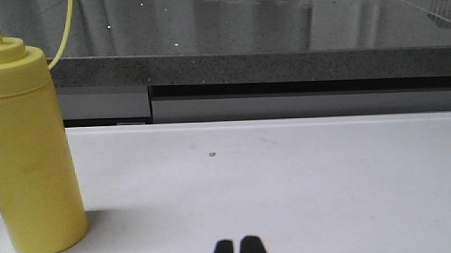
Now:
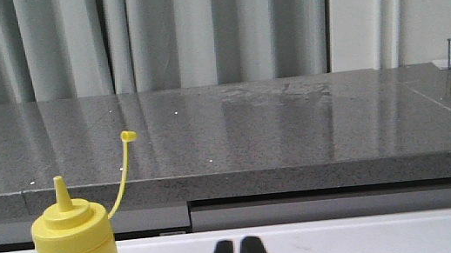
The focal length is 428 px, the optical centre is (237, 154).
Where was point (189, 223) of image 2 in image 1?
[149, 114]
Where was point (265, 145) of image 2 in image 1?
[238, 35]
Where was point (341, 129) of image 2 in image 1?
[321, 26]
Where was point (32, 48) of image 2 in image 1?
out of view
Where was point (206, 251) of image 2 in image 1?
[167, 140]
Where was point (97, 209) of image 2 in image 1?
[32, 50]
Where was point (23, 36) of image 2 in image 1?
out of view
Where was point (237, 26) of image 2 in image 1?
out of view
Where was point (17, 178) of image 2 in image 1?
out of view
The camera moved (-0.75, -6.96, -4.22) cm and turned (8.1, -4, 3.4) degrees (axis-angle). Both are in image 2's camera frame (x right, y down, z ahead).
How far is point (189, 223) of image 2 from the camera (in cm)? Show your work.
Same point in image 1: (149, 114)
Lens distortion: small
With the camera's turn undone = (149, 114) rotated by (-8.1, 4, -3.4) degrees = (180, 179)
Shift in y = 179 − 223 = -44 px
Pixels from centre = 179 − 154 = 25 px
Depth = (focal length × move down − pixels from centre × move ahead) / shift = (428 × (-6.96) − 25 × (-4.22)) / (-44) = (-2978.88 − (-105.5)) / (-44) = -2873.38 / (-44) = 65.3 cm
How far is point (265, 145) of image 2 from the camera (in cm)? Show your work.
Same point in image 1: (238, 35)
Lens distortion: small
With the camera's turn undone = (238, 35) rotated by (-8.1, 4, -3.4) degrees = (262, 97)
Shift in y = 97 − 145 = -48 px
Pixels from centre = 97 − 154 = -57 px
Depth = (focal length × move down − pixels from centre × move ahead) / shift = (428 × (-6.96) − (-57) × (-4.22)) / (-48) = (-2978.88 − 240.54) / (-48) = -3219.42 / (-48) = 67.1 cm
